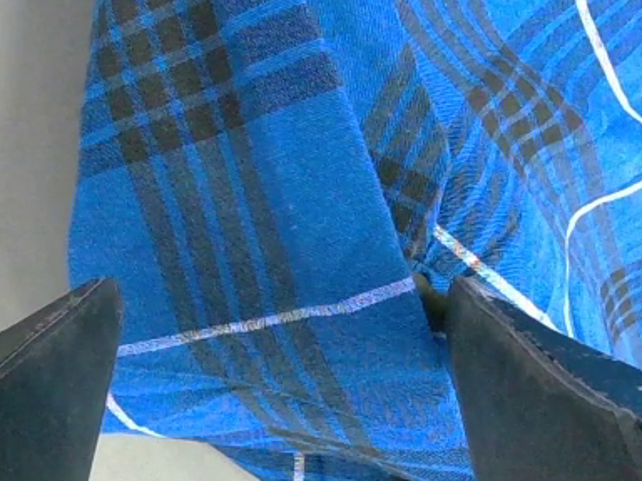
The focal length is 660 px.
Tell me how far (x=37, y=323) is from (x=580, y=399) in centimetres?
8.6

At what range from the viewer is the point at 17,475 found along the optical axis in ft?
0.30

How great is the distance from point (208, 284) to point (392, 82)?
83mm

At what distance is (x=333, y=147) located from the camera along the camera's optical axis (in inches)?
5.43

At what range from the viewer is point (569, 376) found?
0.302ft

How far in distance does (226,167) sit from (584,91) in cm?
15.1

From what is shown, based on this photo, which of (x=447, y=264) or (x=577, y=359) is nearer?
(x=577, y=359)

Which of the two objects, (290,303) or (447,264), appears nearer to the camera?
(290,303)

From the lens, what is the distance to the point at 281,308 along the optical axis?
15.0cm

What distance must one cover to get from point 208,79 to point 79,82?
62 millimetres

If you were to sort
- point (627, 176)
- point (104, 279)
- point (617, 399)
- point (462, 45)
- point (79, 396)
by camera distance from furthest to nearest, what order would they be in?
point (627, 176) > point (462, 45) > point (104, 279) > point (79, 396) > point (617, 399)

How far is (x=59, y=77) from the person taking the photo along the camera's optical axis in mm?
182

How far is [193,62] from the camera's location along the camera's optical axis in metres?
0.14

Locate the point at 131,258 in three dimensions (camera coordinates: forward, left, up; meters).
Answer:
(0.158, 0.047, -0.004)

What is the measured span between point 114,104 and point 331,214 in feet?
0.19

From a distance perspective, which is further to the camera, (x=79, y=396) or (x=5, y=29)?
(x=5, y=29)

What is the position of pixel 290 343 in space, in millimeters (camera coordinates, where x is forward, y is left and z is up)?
(153, 7, -24)

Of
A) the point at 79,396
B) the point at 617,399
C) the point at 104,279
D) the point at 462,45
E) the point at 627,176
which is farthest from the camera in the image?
the point at 627,176

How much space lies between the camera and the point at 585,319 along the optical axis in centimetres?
24.1

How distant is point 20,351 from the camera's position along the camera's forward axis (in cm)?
9.7

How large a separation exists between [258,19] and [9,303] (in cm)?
12.8

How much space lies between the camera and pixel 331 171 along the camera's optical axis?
0.458 ft

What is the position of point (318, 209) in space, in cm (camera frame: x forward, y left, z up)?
(14.3, 0.1, 0.7)
